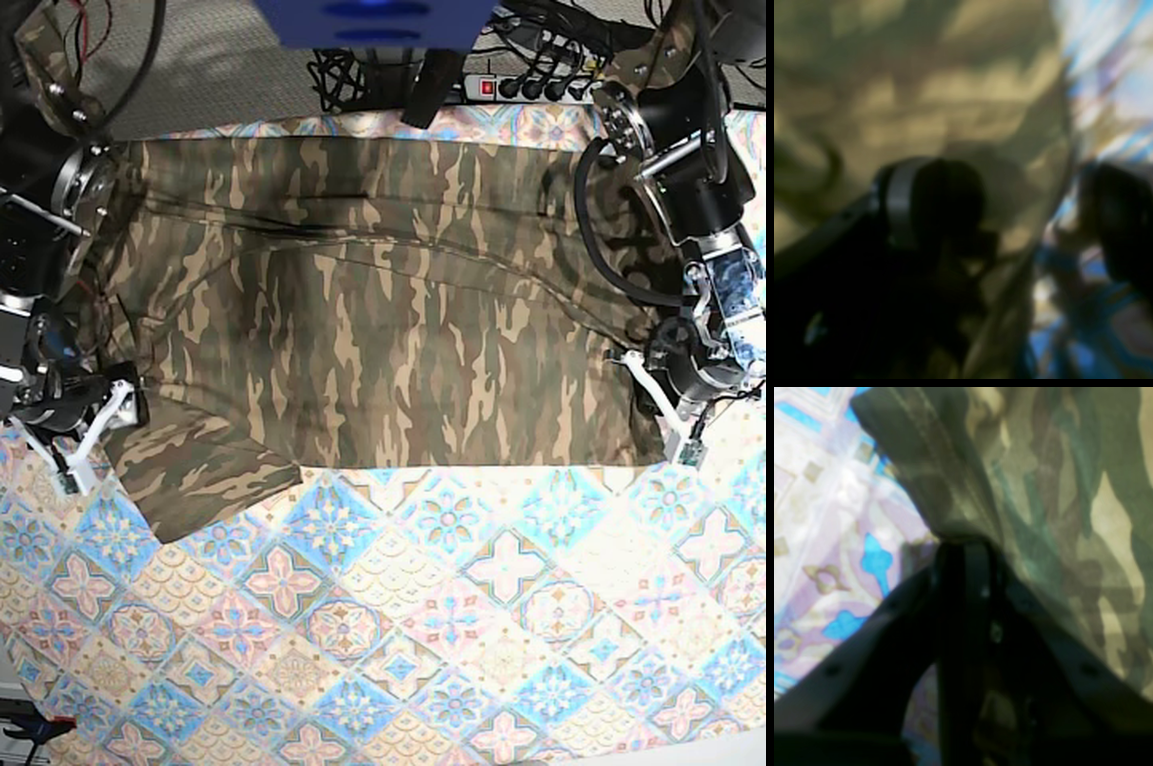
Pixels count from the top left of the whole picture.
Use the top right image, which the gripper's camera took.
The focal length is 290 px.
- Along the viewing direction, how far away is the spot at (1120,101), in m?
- 0.116 m.
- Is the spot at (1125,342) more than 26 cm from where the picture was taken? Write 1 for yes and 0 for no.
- 0
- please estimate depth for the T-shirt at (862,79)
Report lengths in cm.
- 12.1 cm.
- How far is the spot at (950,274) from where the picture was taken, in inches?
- 4.7 in.
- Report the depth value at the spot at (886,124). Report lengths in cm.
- 12.1 cm.
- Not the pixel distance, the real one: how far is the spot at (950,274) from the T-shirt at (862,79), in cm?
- 8.4 cm.
